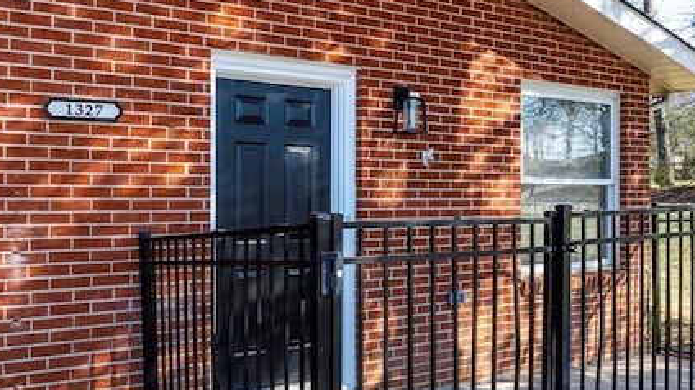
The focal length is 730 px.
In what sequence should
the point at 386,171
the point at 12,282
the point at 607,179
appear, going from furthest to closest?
the point at 607,179 → the point at 386,171 → the point at 12,282

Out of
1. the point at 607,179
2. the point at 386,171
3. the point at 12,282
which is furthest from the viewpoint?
the point at 607,179

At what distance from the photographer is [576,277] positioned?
6195 millimetres

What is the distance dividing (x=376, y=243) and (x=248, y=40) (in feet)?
5.25

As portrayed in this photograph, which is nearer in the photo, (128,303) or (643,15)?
(128,303)

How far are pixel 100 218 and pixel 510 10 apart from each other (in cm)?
352

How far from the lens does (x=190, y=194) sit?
4205 mm

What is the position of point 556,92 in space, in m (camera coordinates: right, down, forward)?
(1.77, -0.87, 6.12)

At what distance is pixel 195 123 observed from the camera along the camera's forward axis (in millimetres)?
4214

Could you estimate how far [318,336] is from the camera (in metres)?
2.68

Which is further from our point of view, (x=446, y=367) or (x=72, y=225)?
(x=446, y=367)

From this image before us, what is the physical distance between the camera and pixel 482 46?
5.55 metres

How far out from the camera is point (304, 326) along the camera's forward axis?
278 centimetres

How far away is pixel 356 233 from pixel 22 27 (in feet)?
7.49

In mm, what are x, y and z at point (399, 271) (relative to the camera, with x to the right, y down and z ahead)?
(359, 527, 5052)

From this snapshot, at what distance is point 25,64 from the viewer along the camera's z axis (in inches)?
146

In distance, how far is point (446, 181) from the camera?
5362mm

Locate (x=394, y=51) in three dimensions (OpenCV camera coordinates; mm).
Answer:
(327, -997, 5076)

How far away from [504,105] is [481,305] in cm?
156

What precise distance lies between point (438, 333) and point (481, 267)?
606 mm

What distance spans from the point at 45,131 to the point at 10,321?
3.13 ft

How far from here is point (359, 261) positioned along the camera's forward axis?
2.82 m

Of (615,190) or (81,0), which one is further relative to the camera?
(615,190)
